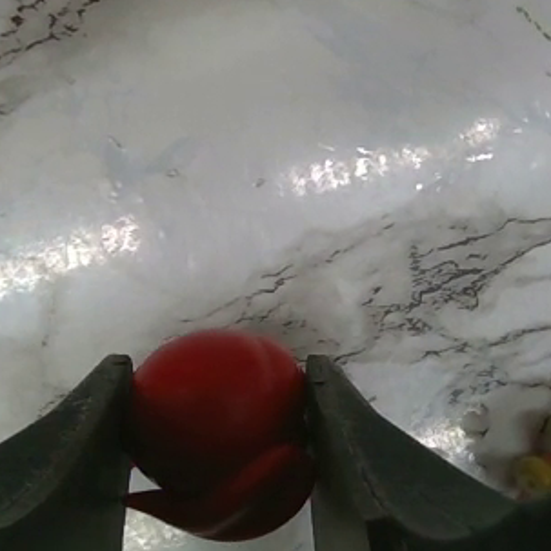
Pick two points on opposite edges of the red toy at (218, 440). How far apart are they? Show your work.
Actual span ≈ 3.7 cm
Endpoints: (215, 331), (221, 540)
Span in pixels = √((221 − 215)² + (540 − 331)²) = 209 px
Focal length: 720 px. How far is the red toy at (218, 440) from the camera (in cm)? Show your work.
Depth = focal length × actual span ÷ span in pixels = 720 × 3.7 ÷ 209 = 12.7 cm
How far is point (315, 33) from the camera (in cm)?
17.0
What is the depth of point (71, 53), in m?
0.172
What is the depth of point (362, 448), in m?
0.095
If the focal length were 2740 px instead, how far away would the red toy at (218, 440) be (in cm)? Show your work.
Depth = focal length × actual span ÷ span in pixels = 2740 × 3.7 ÷ 209 = 48.5 cm
